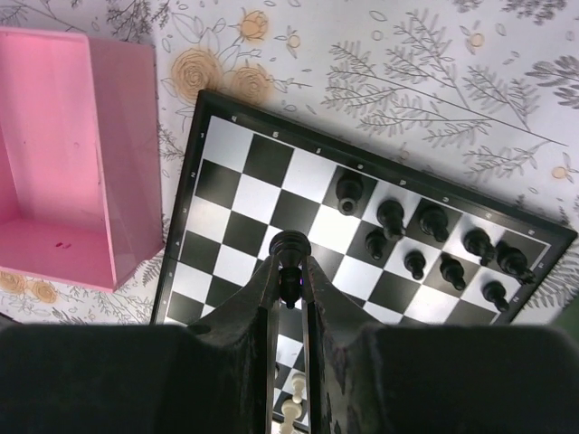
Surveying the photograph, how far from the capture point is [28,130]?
296 mm

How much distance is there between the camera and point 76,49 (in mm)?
264

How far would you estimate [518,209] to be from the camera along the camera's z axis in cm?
24.0

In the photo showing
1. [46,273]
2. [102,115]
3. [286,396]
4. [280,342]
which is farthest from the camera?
[286,396]

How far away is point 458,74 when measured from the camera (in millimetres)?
230

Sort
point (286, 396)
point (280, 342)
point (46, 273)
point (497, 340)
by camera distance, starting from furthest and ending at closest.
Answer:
point (286, 396) → point (280, 342) → point (46, 273) → point (497, 340)

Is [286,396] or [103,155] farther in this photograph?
[286,396]

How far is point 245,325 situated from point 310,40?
217mm

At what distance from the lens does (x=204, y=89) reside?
0.25 meters

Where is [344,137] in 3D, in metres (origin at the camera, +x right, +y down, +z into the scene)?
(0.037, -0.060, 0.257)

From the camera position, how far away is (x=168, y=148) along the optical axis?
284mm

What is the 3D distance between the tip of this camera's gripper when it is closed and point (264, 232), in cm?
13.1

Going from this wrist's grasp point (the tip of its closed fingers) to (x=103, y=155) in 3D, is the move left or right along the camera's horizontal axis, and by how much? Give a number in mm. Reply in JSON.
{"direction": "left", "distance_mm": 116}

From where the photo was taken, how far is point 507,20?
21.5 centimetres

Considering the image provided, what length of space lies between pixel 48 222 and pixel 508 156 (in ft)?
1.28

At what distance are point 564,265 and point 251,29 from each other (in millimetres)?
286

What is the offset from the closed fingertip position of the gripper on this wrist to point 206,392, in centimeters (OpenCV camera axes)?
(-0.9, 0.2, -10.6)

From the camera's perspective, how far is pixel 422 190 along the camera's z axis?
0.803 ft

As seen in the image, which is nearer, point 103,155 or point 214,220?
point 103,155

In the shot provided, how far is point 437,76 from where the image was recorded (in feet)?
0.76

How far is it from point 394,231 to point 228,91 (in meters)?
0.15

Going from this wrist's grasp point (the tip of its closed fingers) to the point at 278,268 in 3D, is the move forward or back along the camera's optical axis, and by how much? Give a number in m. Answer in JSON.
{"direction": "back", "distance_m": 0.020}

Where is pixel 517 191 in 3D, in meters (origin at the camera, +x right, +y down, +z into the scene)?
(0.160, -0.021, 0.250)

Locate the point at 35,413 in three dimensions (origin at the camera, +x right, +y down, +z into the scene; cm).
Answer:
(-2.2, 1.6, 2.9)

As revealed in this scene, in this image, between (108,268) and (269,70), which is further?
(108,268)

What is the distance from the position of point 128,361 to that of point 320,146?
226 millimetres

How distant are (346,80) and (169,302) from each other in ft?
0.79
